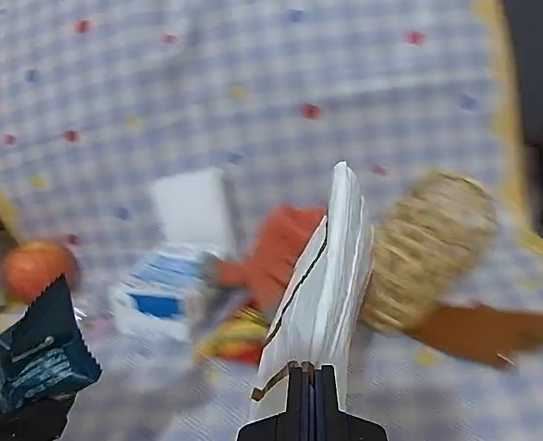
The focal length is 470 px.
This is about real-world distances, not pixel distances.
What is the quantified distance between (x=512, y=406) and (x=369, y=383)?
0.309ft

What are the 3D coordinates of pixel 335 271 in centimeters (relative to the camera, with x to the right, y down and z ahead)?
(2.1, 1.6, 15.0)

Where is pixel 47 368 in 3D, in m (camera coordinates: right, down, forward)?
(-0.085, 0.053, 0.156)

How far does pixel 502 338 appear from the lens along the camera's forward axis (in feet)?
0.932

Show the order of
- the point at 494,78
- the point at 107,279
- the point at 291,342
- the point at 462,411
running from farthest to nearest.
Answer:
the point at 107,279, the point at 494,78, the point at 462,411, the point at 291,342

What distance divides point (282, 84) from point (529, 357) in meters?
0.326

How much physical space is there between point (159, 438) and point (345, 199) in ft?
0.636

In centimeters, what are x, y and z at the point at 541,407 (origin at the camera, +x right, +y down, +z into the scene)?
(16.4, 11.2, 23.7)

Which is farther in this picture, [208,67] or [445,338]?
[208,67]

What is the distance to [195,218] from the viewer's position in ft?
1.474

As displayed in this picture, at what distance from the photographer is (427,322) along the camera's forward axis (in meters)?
0.324

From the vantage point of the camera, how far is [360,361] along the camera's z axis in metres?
0.307

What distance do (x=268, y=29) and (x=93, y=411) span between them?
0.367 m

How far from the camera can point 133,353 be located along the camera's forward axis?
13.55 inches

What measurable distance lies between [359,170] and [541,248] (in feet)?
0.645

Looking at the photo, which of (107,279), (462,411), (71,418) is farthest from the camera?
(107,279)

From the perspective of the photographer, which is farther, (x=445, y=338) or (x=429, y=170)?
(x=429, y=170)

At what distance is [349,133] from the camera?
1.501 ft

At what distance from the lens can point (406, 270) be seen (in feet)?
0.956

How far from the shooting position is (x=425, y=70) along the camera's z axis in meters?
0.433

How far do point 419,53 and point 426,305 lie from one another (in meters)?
0.260

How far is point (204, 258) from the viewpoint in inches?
14.94

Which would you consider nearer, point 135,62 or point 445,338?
point 445,338
